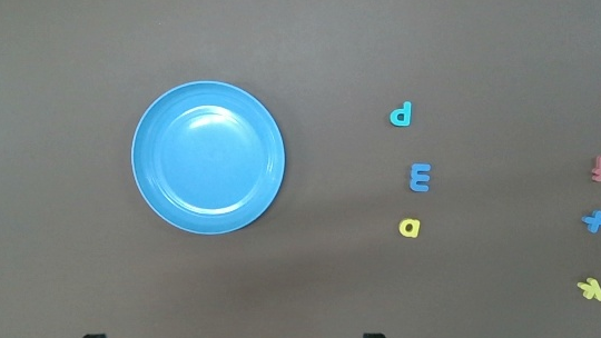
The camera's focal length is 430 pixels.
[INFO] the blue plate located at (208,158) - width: 19.9 centimeters
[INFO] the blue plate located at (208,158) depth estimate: 57.1 centimeters
